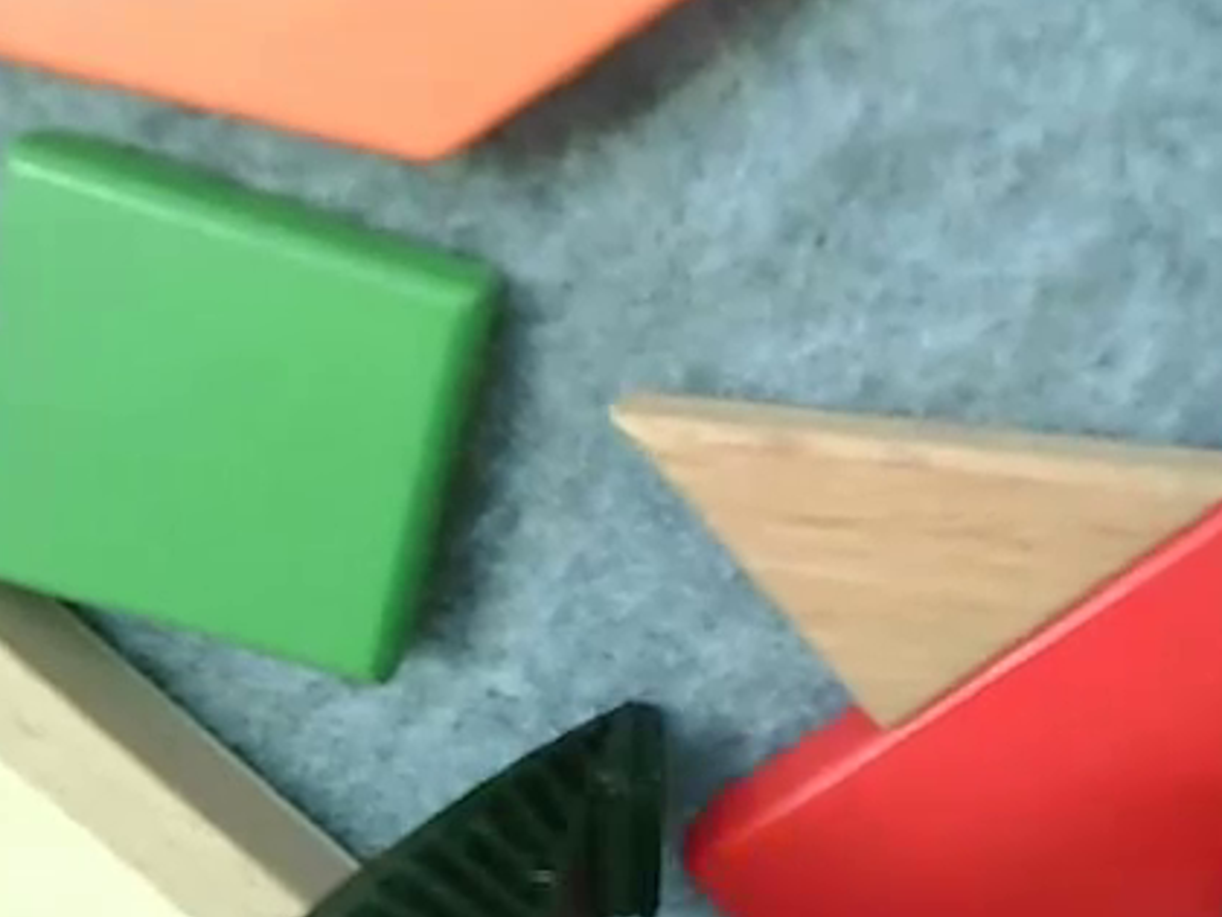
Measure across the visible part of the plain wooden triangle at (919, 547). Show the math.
Real size ~ 2.5 cm
Edges: (900, 719), (933, 424)
Size in pixels = sqrt((933 - 900)**2 + (719 - 424)**2) = 297 px
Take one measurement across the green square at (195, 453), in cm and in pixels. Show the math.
Real size ~ 3.6 cm
Edges: (149, 618), (269, 195)
Size in pixels = sqrt((269 - 149)**2 + (618 - 195)**2) = 440 px
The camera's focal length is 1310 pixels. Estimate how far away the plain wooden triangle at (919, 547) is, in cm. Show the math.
Depth = focal length * real size / size in pixels = 1310 * 2.5 / 297 = 11.0 cm
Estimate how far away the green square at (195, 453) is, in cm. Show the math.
Depth = focal length * real size / size in pixels = 1310 * 3.6 / 440 = 10.7 cm
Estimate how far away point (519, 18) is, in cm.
8.9
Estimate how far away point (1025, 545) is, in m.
0.102
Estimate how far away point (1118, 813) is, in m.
0.111
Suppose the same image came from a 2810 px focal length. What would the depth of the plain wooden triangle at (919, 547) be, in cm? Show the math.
Depth = focal length * real size / size in pixels = 2810 * 2.5 / 297 = 23.7 cm
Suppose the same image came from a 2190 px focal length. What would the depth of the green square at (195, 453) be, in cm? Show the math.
Depth = focal length * real size / size in pixels = 2190 * 3.6 / 440 = 17.9 cm
